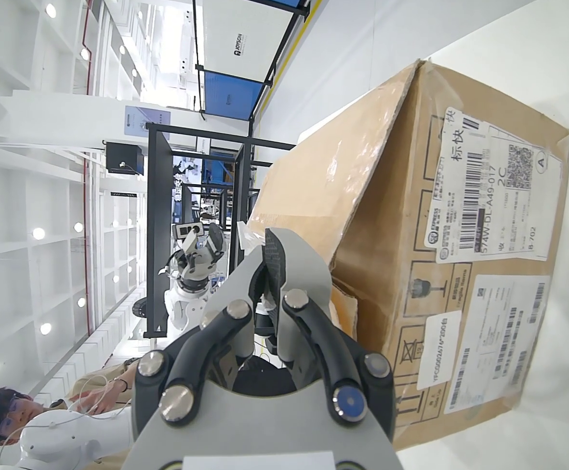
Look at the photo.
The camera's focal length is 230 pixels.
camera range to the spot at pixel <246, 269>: 0.108 meters.
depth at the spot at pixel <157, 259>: 0.805 meters.
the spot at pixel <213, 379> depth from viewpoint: 0.069 meters.
